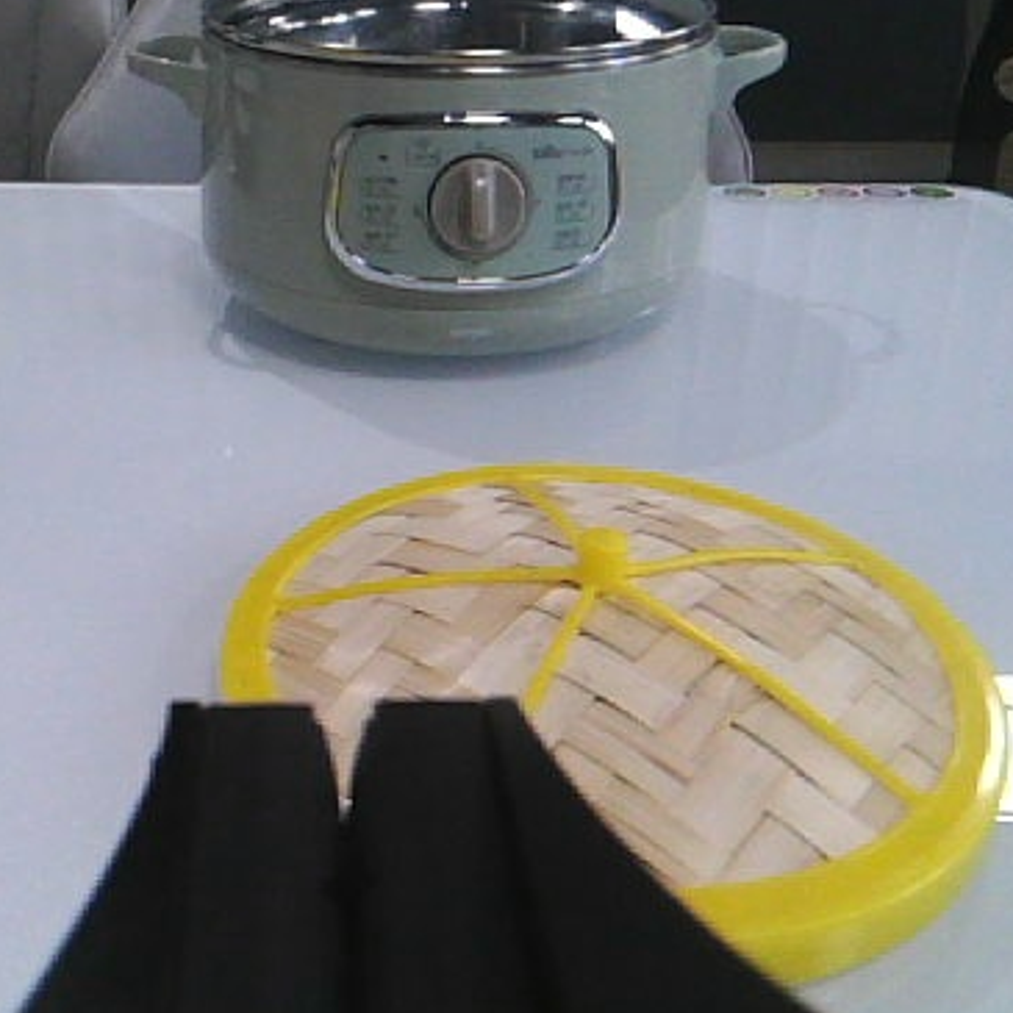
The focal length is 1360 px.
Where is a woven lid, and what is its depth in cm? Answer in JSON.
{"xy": [772, 714], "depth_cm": 35.2}
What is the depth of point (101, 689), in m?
0.415
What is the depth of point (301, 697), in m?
0.371
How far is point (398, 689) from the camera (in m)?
0.368
